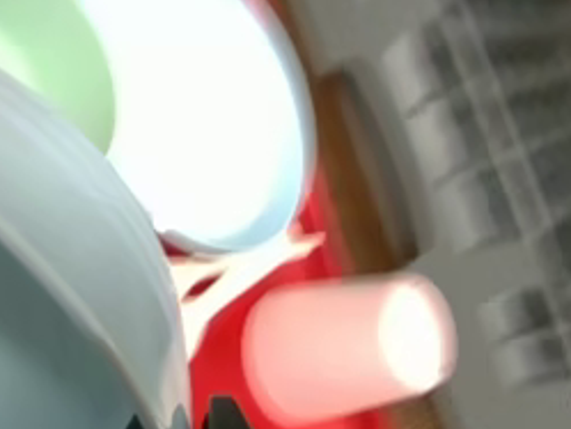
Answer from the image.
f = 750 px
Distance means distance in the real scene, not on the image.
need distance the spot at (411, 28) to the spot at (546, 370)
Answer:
About 0.240 m.
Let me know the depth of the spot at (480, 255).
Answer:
Its depth is about 0.519 m.
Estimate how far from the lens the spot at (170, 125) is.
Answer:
About 0.392 m from the camera.
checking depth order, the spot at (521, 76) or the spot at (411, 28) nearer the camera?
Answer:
Pretty sure it's the spot at (411, 28).
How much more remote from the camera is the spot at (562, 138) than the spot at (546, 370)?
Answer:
Something like 0.138 m.
